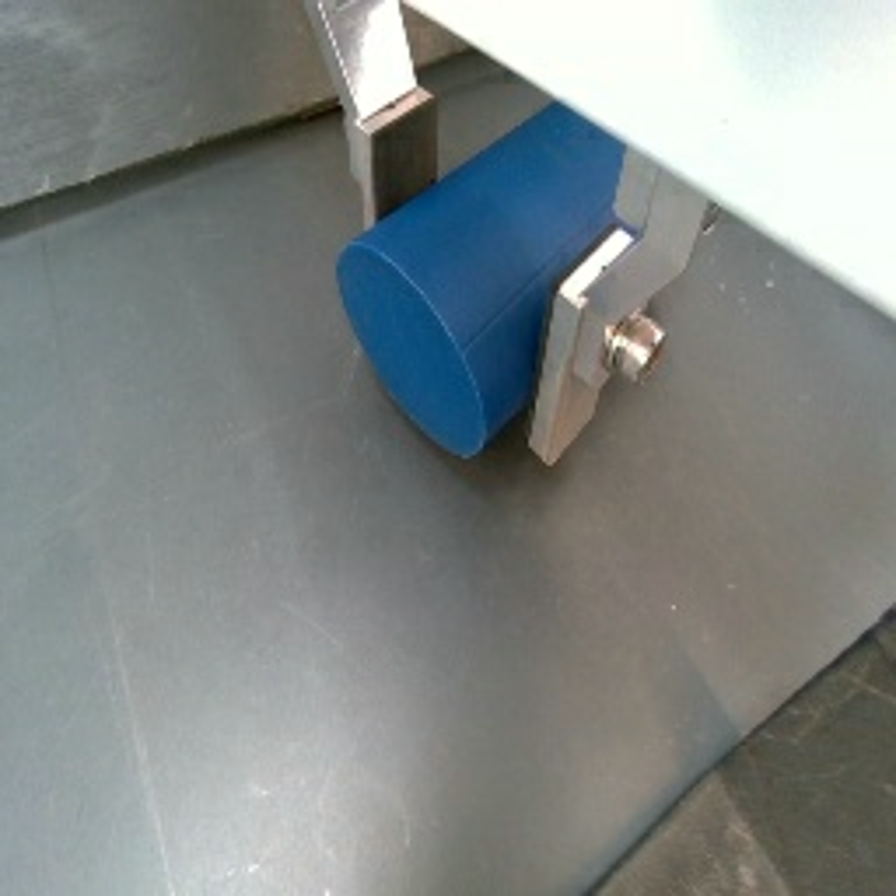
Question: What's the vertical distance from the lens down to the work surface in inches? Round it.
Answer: 5 in

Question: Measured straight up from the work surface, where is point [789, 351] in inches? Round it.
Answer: 0 in

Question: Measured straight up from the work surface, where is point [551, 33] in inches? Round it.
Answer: 3 in

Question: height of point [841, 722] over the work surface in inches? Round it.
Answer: 1 in

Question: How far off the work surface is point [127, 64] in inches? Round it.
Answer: 1 in

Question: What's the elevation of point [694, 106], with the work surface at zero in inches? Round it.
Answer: 3 in

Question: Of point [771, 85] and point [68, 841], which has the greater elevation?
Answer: point [771, 85]

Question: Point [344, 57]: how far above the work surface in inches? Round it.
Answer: 2 in

